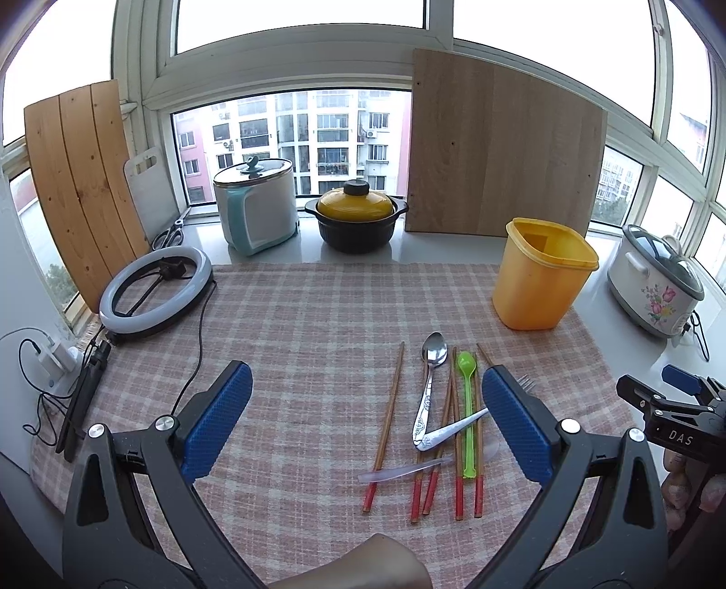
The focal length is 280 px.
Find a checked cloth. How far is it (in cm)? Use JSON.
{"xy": [308, 325], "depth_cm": 38.9}
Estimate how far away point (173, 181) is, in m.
0.590
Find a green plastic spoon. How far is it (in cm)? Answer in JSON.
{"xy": [467, 407], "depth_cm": 28.7}
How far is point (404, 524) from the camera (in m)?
0.190
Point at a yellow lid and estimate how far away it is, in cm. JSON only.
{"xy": [356, 215], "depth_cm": 48.5}
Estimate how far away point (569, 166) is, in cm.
51.4
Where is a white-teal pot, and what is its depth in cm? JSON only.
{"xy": [258, 204], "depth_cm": 47.0}
